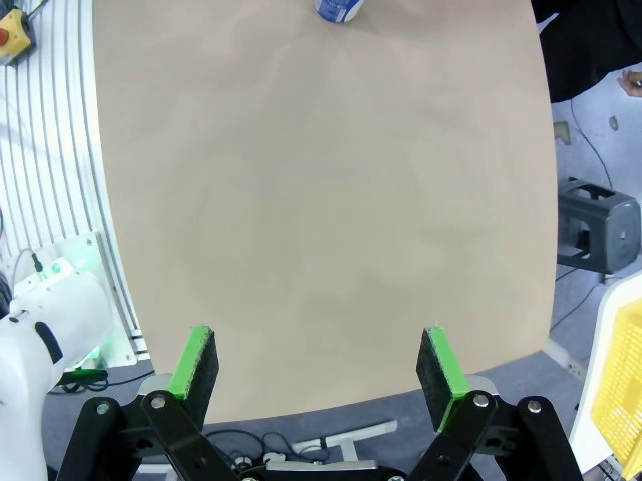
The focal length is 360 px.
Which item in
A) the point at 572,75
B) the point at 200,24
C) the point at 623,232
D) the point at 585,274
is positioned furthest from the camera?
the point at 585,274

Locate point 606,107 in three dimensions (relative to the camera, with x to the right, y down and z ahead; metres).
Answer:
(1.462, -0.725, 1.362)

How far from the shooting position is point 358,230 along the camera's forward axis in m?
0.430

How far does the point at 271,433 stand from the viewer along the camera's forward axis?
156.3 cm

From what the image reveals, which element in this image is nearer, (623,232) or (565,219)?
(623,232)

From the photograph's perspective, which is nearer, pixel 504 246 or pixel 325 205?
pixel 325 205

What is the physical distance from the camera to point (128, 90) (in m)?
0.356

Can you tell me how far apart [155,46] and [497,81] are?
43.0 cm

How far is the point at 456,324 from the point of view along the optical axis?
476 mm

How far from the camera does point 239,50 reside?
364 mm

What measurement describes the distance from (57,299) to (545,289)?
732 millimetres

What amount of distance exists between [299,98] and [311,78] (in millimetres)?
28

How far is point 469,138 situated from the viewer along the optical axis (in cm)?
42.0

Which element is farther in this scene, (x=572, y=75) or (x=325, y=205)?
(x=572, y=75)

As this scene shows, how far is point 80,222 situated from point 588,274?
6.861ft

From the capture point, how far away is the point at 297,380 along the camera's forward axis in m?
0.465

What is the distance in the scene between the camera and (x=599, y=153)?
1.408 metres

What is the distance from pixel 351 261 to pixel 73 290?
1.381 ft

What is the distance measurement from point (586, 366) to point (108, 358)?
1.068 m

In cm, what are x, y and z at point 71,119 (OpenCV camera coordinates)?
(-41.3, -21.1, 46.8)

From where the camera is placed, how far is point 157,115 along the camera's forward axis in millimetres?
369

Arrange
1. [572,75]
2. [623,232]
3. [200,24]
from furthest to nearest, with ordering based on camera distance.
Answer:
[623,232]
[572,75]
[200,24]

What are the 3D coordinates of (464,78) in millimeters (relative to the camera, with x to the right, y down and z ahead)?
(179, -215, 402)
